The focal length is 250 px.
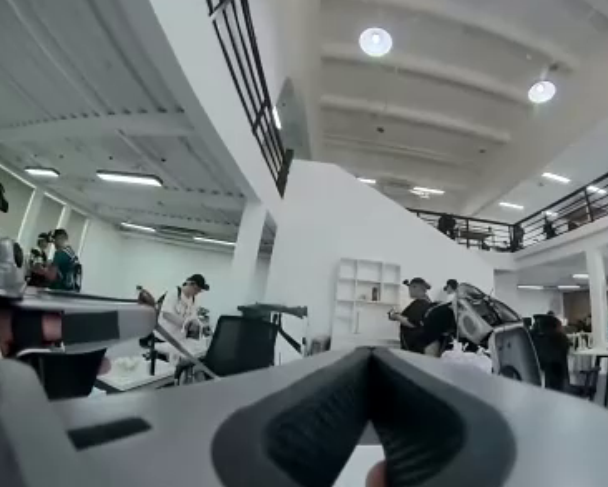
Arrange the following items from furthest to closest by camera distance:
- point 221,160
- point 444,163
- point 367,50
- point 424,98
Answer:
point 444,163 > point 424,98 > point 367,50 > point 221,160

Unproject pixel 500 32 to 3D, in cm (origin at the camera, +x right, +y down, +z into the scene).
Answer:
(349.8, -411.1, 286.0)

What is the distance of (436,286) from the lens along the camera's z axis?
12.879 feet

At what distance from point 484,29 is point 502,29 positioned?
0.380 m

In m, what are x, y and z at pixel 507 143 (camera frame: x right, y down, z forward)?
(6.026, -3.053, 5.607)

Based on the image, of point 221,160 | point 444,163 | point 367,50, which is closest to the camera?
point 221,160

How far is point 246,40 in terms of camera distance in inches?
97.09

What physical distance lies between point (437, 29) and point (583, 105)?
3758 mm

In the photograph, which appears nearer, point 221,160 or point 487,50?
point 221,160

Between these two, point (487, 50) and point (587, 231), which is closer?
point (587, 231)

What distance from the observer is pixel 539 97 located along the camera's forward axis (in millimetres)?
2798

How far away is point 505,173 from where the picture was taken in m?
5.899

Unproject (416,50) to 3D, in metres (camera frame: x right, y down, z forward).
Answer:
(2.239, -4.283, 4.235)

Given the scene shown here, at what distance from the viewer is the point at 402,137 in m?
6.856

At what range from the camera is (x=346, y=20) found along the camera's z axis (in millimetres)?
4076

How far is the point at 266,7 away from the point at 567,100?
658.6cm

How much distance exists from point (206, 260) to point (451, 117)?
25.205 feet

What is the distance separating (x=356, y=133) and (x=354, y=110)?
1000 millimetres

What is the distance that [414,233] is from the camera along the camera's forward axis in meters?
4.206

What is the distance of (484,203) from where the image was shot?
7.182 m

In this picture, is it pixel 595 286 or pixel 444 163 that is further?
pixel 444 163

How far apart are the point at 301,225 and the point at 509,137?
264.25 inches

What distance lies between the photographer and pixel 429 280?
3963 millimetres
